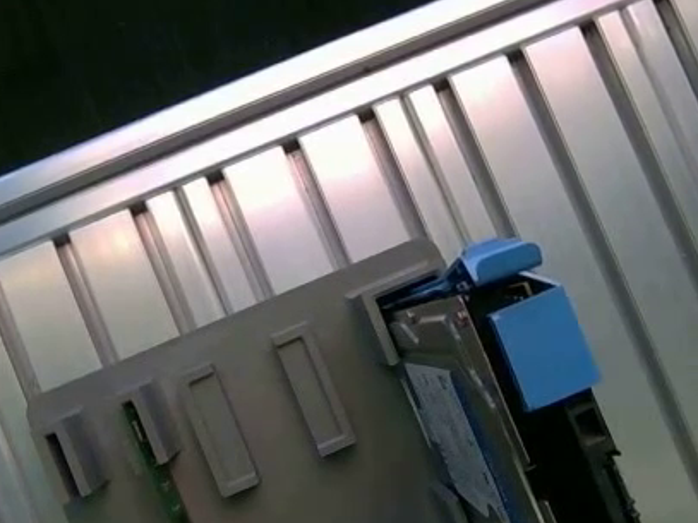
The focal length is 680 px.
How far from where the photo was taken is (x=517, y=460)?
0.175m

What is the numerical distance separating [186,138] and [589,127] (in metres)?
0.195

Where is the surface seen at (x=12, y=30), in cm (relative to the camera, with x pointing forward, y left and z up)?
(114.3, 57.5, 39.6)

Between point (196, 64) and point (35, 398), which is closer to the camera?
point (35, 398)

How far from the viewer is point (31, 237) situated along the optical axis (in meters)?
0.313

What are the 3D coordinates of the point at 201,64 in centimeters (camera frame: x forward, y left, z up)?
(115.8, 25.2, 33.4)

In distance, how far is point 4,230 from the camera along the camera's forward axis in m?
0.313

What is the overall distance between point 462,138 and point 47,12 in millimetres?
1059

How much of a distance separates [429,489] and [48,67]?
3.575ft

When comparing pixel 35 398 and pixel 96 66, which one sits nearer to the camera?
pixel 35 398

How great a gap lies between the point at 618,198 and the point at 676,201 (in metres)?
0.029

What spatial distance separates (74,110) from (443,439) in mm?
1056

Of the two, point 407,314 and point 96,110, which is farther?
point 96,110

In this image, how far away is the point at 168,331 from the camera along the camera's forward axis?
0.312 meters

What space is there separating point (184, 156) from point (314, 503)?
173 millimetres

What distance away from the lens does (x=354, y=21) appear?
119.0cm

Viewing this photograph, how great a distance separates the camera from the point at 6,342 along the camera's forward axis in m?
0.308

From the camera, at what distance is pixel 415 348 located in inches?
9.73

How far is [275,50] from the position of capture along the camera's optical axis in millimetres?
1170

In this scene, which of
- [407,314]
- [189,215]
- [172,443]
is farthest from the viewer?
[189,215]

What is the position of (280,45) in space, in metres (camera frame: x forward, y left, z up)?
(1.173, 0.118, 0.367)

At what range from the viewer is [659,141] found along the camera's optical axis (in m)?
0.344

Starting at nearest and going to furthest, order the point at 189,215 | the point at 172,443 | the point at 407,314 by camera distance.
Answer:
1. the point at 407,314
2. the point at 172,443
3. the point at 189,215
